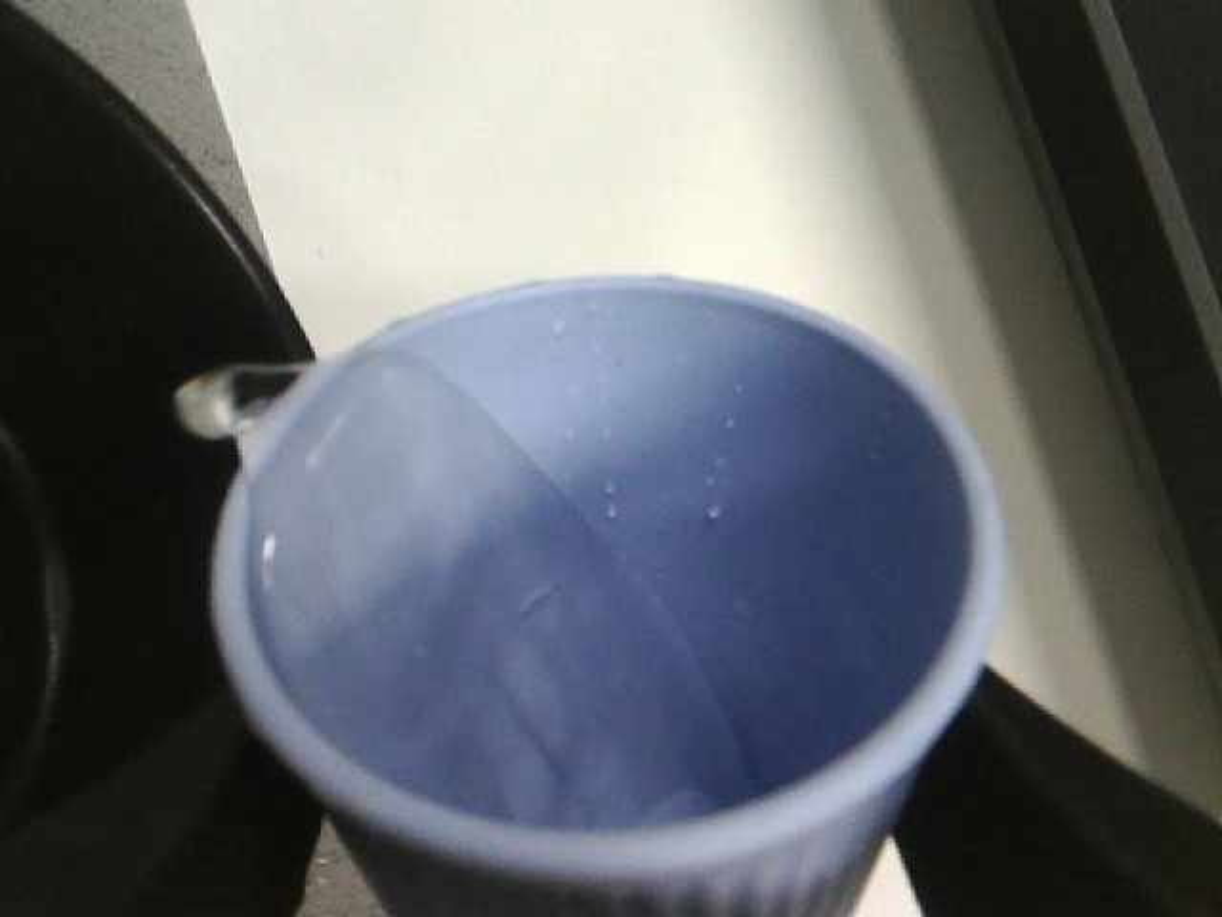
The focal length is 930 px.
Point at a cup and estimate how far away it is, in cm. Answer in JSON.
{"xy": [608, 572], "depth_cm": 15.7}
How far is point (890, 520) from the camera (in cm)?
12.8
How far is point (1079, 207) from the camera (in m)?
0.27
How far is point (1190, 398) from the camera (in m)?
0.26
